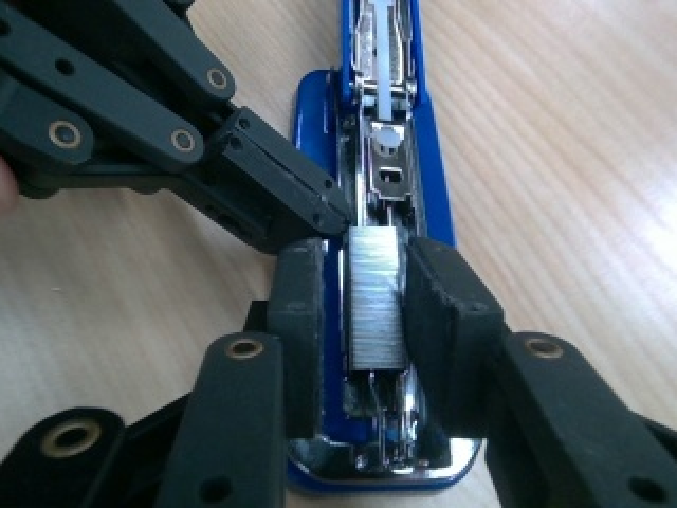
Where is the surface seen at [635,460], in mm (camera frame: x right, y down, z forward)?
(31, 21, 48)

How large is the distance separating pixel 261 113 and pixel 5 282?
0.314 feet

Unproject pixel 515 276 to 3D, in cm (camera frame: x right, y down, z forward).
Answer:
(5.9, 0.7, 15.6)

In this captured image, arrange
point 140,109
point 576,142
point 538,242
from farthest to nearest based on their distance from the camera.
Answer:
point 576,142, point 538,242, point 140,109

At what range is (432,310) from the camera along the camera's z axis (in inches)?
3.06

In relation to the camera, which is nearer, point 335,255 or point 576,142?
point 335,255

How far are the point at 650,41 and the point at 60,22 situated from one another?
240 millimetres

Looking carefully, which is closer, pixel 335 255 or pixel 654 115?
pixel 335 255

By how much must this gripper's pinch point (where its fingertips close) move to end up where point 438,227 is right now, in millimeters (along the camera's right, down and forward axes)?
(25, -15, 33)

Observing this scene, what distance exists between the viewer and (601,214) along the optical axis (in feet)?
0.56

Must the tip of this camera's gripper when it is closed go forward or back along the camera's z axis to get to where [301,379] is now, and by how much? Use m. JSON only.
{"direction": "back", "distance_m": 0.042}

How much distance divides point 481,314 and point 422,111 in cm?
10.9

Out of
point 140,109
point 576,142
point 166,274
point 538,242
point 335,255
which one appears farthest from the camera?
point 576,142

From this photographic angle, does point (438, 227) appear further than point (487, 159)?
No

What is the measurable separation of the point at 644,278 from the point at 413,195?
100mm

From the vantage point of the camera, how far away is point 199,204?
0.11m

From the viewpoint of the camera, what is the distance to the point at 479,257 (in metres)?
0.16

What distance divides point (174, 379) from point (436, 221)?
0.298 feet

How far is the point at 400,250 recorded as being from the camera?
0.10m

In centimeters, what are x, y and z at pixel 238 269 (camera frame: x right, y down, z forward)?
(-3.1, 0.5, 14.1)

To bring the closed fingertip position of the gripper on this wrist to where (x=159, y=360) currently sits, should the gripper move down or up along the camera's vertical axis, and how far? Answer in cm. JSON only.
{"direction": "down", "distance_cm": 2.4}

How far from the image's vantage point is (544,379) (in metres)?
0.06

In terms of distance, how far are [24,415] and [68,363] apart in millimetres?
16

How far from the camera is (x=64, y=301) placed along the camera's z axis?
129 millimetres

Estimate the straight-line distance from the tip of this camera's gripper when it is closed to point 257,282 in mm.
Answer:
42

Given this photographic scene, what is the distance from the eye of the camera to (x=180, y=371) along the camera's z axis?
12.7 cm

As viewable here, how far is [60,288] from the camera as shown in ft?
0.43
